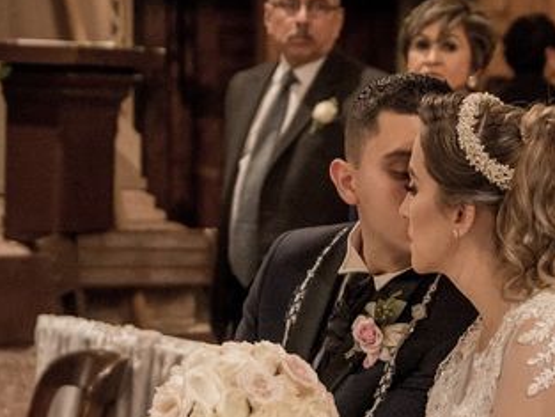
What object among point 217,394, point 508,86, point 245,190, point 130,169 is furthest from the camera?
point 130,169

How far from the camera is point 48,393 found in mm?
5034

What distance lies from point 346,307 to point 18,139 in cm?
356

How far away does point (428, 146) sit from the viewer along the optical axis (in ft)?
10.3

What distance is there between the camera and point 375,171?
12.0 ft

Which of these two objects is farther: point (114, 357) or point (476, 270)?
point (114, 357)

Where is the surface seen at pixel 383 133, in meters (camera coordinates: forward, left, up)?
(3.65, -0.18, 0.12)

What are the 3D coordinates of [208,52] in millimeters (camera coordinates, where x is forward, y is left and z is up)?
(12077, 382, 863)

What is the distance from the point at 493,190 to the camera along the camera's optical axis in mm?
3091

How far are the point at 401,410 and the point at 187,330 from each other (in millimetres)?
3473

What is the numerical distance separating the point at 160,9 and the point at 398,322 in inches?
335

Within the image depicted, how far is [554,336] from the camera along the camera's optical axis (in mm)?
2973

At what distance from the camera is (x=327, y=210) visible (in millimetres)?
5780

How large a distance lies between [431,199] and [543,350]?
299mm

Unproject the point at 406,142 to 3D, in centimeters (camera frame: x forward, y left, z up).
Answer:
(363, -22, 11)

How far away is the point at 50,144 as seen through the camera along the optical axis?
23.3ft

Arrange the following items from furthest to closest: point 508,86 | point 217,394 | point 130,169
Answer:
point 130,169, point 508,86, point 217,394

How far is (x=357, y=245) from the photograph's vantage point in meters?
3.83

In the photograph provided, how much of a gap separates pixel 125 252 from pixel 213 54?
204 inches

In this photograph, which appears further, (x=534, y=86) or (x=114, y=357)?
(x=534, y=86)

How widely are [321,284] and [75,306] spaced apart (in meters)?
3.20

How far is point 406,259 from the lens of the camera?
370 cm
